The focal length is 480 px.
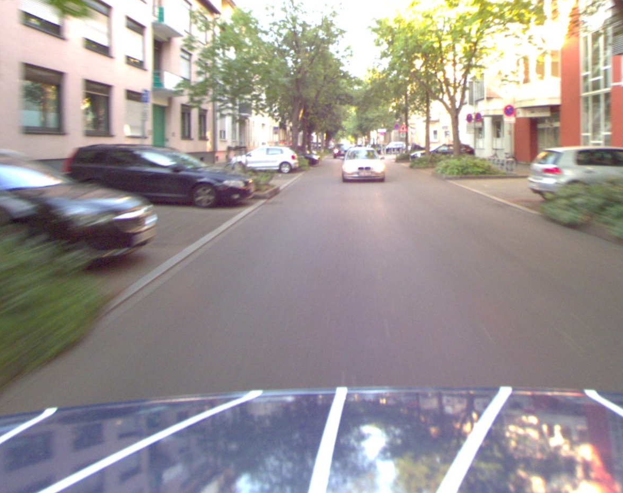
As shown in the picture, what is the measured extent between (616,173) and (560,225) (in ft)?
10.9

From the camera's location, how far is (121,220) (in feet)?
20.5

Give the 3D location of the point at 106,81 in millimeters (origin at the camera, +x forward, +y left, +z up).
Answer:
(17661, 7569, 6112)

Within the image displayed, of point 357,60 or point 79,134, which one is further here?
point 357,60

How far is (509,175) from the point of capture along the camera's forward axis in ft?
67.2

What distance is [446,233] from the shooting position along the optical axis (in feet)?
29.9

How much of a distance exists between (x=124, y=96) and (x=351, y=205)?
11.5 meters

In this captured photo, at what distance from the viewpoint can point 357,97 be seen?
3994 cm

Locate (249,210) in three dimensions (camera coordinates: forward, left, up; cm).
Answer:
(1273, 156, 99)

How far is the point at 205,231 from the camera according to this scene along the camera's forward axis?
964 cm

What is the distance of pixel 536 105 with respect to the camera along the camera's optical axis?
941 inches

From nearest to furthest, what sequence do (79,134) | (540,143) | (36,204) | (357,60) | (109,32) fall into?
(36,204) < (79,134) < (109,32) < (540,143) < (357,60)

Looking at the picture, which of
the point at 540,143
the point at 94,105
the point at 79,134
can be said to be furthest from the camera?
the point at 540,143

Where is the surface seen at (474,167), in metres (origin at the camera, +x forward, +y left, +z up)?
(21.03, -7.36, 3.51)

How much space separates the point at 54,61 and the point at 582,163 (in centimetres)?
1513

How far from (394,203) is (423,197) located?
1.86m

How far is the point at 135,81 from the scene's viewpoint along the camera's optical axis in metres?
19.9

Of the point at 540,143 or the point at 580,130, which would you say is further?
the point at 540,143

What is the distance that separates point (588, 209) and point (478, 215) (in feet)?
9.47

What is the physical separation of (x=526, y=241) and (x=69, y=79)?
47.2ft

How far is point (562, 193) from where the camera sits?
10.2 metres

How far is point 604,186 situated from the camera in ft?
31.9

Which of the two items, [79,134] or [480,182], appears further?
[480,182]
